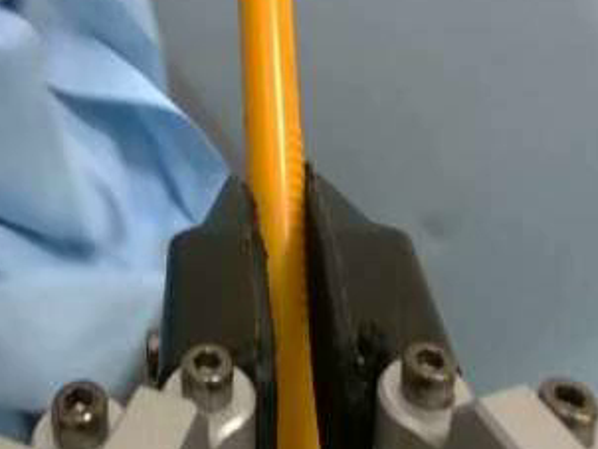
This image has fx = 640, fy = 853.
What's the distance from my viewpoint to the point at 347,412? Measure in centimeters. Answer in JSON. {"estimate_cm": 9.8}
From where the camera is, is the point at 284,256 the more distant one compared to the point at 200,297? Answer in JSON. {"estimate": true}
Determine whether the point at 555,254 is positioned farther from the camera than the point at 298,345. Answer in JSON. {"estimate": true}
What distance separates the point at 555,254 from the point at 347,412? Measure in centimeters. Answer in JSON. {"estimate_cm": 59.4}
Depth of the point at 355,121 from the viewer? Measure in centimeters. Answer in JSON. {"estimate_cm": 66.4}
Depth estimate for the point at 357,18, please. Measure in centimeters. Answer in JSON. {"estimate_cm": 64.5}
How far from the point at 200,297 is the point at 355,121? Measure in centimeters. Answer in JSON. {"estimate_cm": 57.2}
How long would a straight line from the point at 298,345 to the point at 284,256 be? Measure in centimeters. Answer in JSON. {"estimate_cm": 1.4}
